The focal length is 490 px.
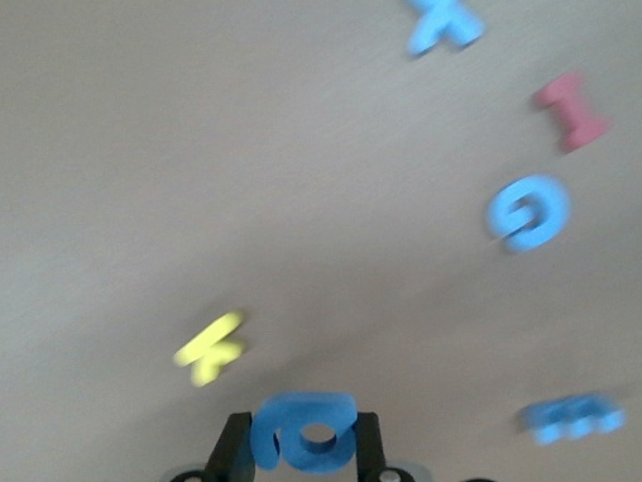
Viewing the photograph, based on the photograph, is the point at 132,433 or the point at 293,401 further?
the point at 132,433

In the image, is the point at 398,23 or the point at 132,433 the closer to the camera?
the point at 398,23

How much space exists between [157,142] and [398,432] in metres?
0.186

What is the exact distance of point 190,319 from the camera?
0.802 ft

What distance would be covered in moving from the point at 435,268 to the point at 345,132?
0.254 feet

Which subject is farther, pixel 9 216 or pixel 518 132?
pixel 9 216

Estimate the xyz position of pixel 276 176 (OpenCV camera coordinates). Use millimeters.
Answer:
(-21, -30, 234)

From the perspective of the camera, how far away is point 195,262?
24.1cm

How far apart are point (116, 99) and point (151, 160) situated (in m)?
0.032

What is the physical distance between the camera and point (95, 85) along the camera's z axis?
0.236m

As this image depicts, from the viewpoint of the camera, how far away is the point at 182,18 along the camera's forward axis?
23.0cm

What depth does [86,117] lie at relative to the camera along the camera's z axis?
0.238m

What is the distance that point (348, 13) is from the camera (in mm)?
224

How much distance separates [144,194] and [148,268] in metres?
0.037

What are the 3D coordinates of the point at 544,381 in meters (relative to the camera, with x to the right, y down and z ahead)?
(0.110, 0.069, 0.235)

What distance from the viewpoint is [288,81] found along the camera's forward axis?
0.229 m

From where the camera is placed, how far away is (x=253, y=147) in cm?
23.4

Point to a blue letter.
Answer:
(305, 433)
